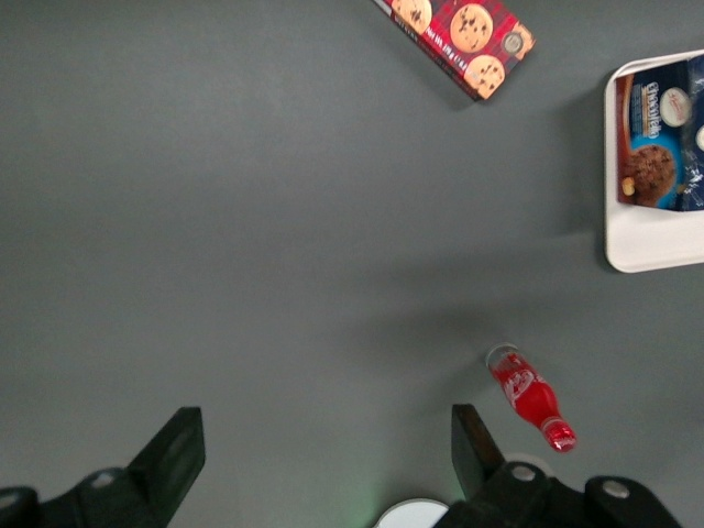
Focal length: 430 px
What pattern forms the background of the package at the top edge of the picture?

A red and black plaid pattern

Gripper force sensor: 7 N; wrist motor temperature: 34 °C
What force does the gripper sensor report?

7 N

how far apart the tray seen at (651, 241) and the cookie box seen at (660, 132)
I need it in millimeters. Leave out the unit.

171

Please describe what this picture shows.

A grey surface holds a small red-labelled bottle, a red package picturing cookies, and a dark blue package on a white tray, with black gripper fingers visible at the bottom edge.

Measure how far the spot at (475, 378) and the spot at (597, 160) are from each other. I need it in millimeters. Leave out the unit.

338

Out of the spot at (597, 160) and the cookie box seen at (660, 132), which one is the farther away?

spot at (597, 160)

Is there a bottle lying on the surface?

Yes, a bottle is lying on the surface.

